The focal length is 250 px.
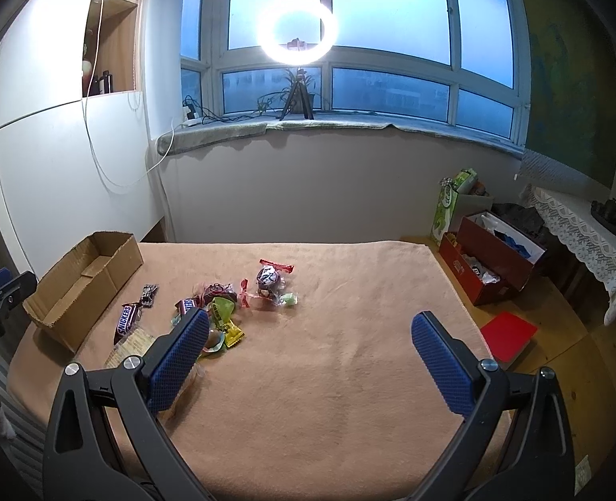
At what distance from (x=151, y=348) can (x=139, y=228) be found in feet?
2.81

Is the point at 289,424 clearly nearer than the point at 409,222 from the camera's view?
Yes

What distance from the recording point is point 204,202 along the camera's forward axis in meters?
0.86

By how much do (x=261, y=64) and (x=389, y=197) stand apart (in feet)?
3.71

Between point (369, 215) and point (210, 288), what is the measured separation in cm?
70.7

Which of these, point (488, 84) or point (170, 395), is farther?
point (488, 84)

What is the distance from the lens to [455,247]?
2.485ft

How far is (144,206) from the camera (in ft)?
2.45

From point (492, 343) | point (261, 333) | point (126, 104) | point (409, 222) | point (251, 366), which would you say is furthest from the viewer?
point (409, 222)

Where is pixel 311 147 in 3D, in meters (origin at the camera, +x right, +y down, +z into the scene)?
(0.011, -0.340, 0.761)

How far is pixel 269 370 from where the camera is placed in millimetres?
256

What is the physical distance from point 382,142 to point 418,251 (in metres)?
0.48

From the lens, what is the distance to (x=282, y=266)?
38.9cm

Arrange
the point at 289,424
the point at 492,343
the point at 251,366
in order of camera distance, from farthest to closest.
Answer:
1. the point at 492,343
2. the point at 251,366
3. the point at 289,424

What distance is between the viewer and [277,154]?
30.50 inches

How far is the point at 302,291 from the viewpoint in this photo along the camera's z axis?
368 mm

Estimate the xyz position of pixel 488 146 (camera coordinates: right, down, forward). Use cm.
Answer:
(72.1, -40.7, 71.9)

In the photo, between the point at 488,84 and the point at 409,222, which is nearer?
the point at 409,222

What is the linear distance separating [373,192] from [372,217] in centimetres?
10.2

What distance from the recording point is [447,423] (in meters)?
0.18

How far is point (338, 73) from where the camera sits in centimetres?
121.4

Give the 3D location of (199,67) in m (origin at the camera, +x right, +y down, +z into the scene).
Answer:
(-0.631, -1.046, 1.016)

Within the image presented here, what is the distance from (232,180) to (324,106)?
0.87 metres
